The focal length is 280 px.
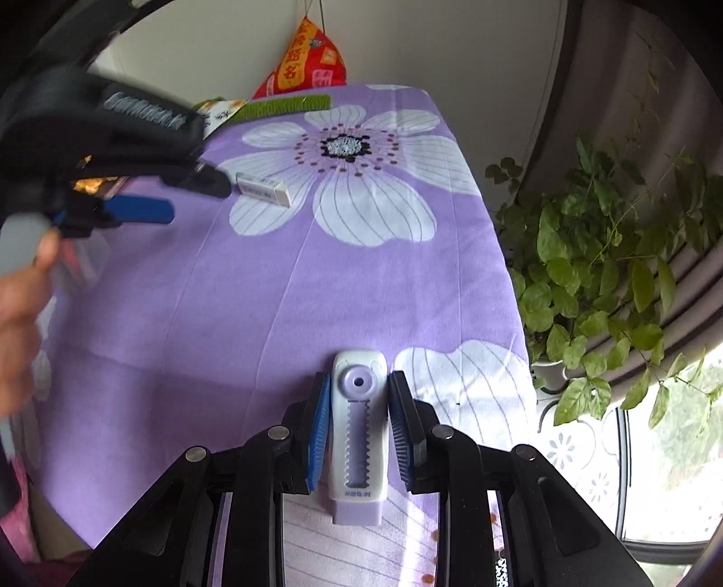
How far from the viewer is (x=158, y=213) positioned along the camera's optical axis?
0.482 feet

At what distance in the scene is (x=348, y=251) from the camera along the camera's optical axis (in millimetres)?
166

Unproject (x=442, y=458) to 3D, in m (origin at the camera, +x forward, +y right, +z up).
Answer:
(0.069, 0.024, -0.043)

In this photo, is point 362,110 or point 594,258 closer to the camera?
point 362,110

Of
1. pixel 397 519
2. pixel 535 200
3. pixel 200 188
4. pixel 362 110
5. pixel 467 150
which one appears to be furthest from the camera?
pixel 467 150

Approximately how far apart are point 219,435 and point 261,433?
0.063 metres

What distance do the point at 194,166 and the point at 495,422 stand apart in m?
0.193

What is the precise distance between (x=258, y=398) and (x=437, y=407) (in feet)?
0.283

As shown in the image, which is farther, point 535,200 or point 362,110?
point 535,200

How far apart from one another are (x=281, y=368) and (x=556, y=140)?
0.825m

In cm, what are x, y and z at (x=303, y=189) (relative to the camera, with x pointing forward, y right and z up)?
(19.9, -4.3, 9.2)

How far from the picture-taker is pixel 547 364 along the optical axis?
0.427 m

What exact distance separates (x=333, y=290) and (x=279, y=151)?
177 millimetres

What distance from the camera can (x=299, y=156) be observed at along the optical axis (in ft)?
0.743

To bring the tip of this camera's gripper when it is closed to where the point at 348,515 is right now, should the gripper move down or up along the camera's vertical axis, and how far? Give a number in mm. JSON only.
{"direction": "down", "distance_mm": 51}

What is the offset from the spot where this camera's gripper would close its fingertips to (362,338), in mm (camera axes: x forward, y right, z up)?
(9, 0, 22)

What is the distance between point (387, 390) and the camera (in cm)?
11.0

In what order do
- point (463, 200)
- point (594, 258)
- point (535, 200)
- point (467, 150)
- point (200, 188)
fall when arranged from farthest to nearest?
1. point (467, 150)
2. point (535, 200)
3. point (594, 258)
4. point (463, 200)
5. point (200, 188)

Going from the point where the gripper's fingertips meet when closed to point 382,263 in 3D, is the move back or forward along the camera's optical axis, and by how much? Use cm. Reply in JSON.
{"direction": "forward", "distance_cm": 3.2}

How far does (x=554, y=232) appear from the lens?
275mm

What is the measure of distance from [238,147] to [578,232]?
45.5 cm

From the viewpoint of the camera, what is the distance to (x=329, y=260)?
6.46 inches

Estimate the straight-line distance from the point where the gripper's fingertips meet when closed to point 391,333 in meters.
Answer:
0.030

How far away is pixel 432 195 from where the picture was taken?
7.43 inches

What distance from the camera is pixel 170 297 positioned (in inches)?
6.28

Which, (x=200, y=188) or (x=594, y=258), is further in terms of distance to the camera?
(x=594, y=258)

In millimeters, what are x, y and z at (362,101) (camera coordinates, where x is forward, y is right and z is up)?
(288, 4, 269)
